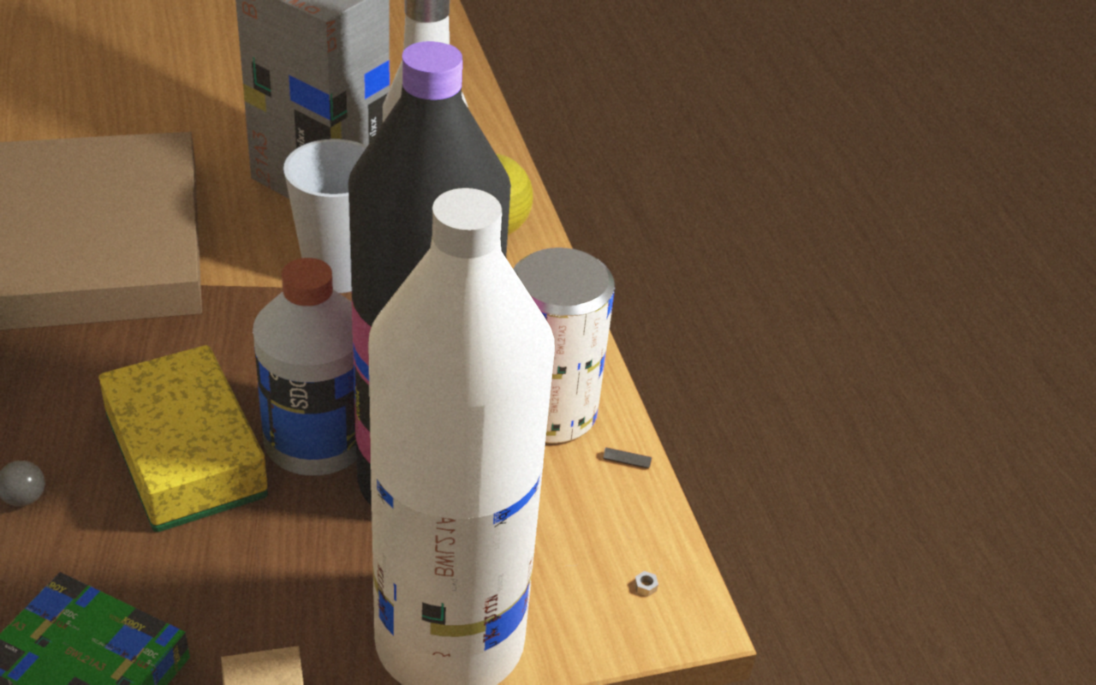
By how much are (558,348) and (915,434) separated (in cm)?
135.3

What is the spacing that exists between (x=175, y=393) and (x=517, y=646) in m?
0.281

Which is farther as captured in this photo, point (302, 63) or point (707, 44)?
point (707, 44)

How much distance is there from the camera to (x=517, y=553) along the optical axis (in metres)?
0.724

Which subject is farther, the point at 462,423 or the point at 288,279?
the point at 288,279

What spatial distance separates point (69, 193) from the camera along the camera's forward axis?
105.1cm

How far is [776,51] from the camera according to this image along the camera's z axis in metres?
2.923

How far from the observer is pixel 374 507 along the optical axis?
2.358ft

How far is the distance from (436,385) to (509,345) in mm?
38

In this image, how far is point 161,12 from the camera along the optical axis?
4.327 ft

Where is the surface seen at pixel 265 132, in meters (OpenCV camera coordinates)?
(-0.221, -0.164, 1.089)

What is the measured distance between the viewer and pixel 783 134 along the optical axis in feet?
8.832

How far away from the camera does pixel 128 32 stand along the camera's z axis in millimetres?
1287

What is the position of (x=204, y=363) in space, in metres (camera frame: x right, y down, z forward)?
(-0.226, 0.014, 0.916)

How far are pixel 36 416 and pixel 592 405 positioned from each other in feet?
1.211

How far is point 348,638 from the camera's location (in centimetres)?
81.0

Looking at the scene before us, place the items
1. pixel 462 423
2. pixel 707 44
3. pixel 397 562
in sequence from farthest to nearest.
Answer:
pixel 707 44 > pixel 397 562 > pixel 462 423
